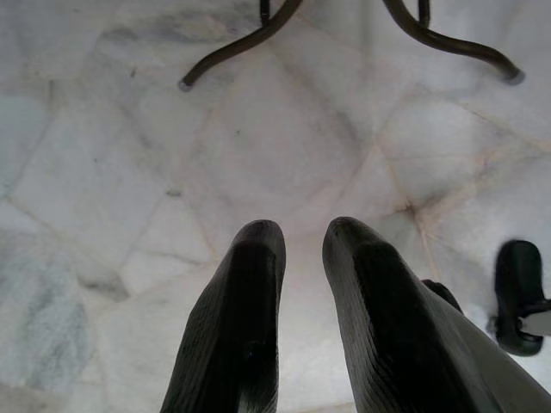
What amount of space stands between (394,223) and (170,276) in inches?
18.46

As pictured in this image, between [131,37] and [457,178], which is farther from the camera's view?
[131,37]

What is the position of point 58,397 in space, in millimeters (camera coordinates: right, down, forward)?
(-475, 415, 756)

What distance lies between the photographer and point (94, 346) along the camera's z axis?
2.462 feet

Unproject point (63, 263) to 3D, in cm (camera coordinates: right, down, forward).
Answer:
(-48.3, 12.9, 78.4)

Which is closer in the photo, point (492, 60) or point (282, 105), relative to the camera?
point (492, 60)

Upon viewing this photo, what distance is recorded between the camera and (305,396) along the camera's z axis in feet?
2.195

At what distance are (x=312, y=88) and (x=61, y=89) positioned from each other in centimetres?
60.6

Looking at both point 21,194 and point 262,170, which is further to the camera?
point 21,194

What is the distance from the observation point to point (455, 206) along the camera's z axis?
65.2cm

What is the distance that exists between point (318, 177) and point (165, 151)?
337mm

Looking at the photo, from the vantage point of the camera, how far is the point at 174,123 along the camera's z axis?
2.517 feet

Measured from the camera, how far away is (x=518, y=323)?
23.80 inches

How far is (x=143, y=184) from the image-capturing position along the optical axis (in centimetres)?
76.6

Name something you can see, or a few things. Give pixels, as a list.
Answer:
- floor (128, 156)

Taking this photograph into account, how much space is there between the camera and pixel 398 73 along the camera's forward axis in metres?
0.690

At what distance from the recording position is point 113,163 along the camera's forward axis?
0.794m

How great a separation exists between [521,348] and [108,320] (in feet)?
2.629
